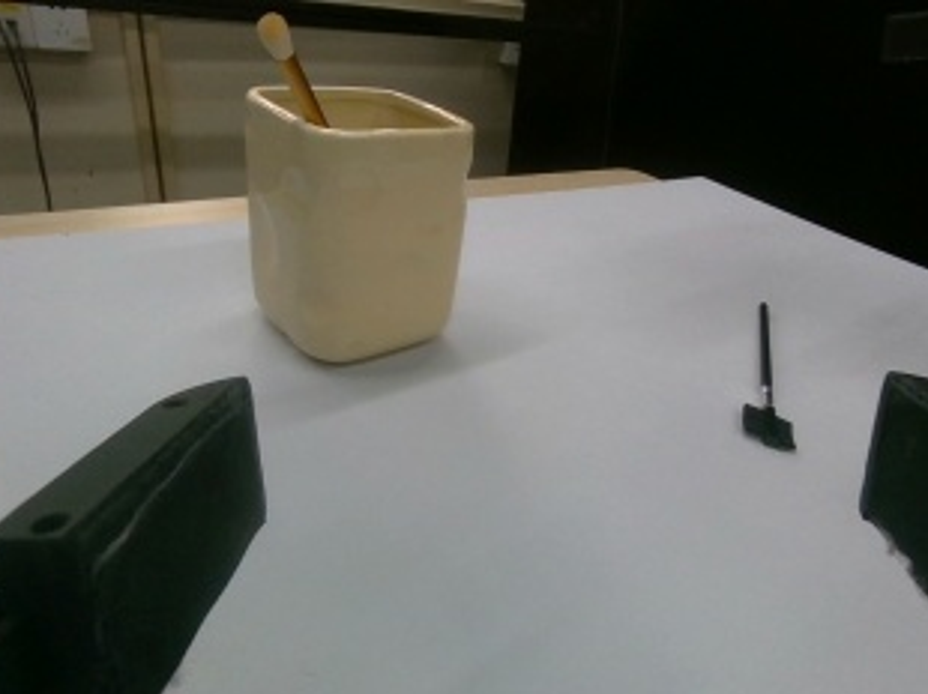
Question: Please check if the cream square cup's width goes beyond 0.2 m. Write 1 for yes and 0 for no.
Answer: 0

Question: wondering how long the cream square cup is
Use metres.
Answer: 0.137

Question: Which is further into the scene, the thin black brush or the wooden stick?
Answer: thin black brush

